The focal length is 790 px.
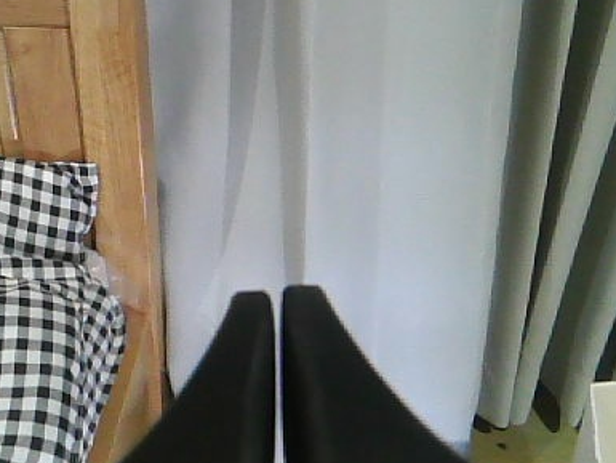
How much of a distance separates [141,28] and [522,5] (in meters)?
0.397

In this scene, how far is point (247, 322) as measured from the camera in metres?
0.106

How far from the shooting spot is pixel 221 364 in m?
0.095

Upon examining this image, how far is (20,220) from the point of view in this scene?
782mm

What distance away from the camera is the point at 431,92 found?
86.9 cm

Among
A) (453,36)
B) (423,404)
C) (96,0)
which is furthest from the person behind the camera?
(423,404)

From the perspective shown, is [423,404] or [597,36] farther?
[423,404]

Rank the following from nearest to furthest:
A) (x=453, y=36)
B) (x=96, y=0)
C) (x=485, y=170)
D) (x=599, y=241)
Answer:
(x=96, y=0) < (x=453, y=36) < (x=485, y=170) < (x=599, y=241)

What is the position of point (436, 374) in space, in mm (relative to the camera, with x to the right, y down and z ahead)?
(160, 177, 1035)

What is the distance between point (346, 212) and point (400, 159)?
87 mm

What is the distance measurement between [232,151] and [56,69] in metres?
0.240

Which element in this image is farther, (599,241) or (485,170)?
(599,241)

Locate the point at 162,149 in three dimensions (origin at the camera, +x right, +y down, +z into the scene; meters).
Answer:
(-0.168, -0.094, 0.904)

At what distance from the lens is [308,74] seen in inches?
31.55

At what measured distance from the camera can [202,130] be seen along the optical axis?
2.973ft

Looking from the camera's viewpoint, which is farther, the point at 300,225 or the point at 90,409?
the point at 300,225

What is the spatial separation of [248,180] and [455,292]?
0.284 meters

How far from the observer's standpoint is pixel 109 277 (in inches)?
33.77

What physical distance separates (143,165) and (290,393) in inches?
28.99

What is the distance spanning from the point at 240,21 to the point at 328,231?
0.257m

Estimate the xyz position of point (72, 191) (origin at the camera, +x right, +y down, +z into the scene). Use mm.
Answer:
(-241, -40, 802)

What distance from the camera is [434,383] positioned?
1041 millimetres

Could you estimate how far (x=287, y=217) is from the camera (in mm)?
915
